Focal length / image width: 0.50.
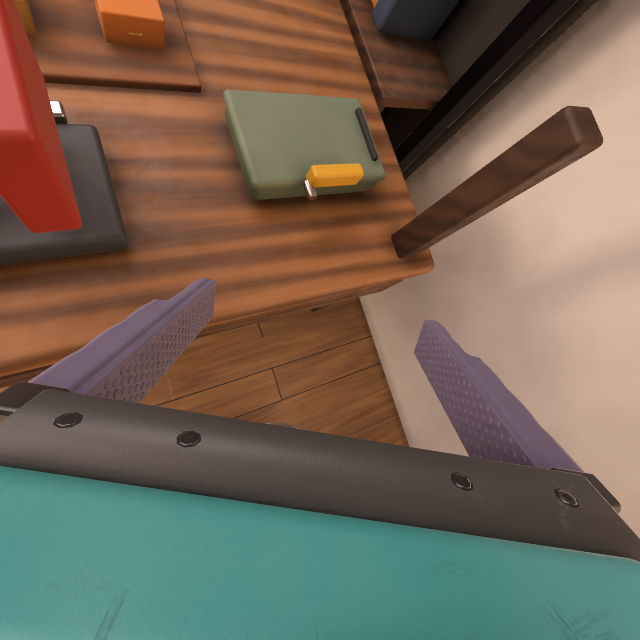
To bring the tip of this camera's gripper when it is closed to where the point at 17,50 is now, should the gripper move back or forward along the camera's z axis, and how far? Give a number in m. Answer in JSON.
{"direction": "forward", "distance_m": 0.030}

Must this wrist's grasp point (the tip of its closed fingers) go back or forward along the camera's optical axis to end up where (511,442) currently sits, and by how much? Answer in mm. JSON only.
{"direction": "back", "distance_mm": 98}

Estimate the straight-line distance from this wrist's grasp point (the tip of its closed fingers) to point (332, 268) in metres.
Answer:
0.372

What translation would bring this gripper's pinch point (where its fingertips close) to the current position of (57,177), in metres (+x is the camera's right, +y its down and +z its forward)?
(-0.211, -0.114, 0.061)

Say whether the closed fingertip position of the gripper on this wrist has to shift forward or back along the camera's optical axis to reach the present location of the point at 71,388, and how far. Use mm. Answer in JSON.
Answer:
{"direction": "back", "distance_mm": 118}

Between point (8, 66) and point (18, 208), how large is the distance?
0.108 meters

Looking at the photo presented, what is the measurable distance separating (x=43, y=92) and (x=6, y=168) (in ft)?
0.464

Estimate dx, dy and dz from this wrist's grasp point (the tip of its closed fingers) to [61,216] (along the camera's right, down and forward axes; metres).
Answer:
(-0.243, -0.096, 0.106)

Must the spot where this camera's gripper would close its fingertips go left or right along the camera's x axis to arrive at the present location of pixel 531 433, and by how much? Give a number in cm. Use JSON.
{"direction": "right", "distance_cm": 7.2}

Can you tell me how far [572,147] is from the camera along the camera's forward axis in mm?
360

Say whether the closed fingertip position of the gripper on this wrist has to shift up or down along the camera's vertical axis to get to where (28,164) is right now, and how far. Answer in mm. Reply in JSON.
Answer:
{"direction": "up", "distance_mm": 112}

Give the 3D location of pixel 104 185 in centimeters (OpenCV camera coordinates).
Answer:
(-26.7, -16.6, 41.3)

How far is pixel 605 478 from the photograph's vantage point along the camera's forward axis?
825 millimetres

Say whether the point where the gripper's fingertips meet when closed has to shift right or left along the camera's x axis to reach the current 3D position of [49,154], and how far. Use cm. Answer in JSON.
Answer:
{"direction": "left", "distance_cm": 20.5}

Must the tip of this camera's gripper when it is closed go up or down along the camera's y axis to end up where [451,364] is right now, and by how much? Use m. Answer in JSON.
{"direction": "down", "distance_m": 0.023}

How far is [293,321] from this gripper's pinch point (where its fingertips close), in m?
1.205

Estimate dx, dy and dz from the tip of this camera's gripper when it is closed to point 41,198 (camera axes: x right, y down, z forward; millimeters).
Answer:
(-235, -102, 75)

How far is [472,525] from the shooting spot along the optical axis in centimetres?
6.2

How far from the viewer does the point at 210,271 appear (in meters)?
0.484

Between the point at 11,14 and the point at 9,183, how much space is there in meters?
0.130
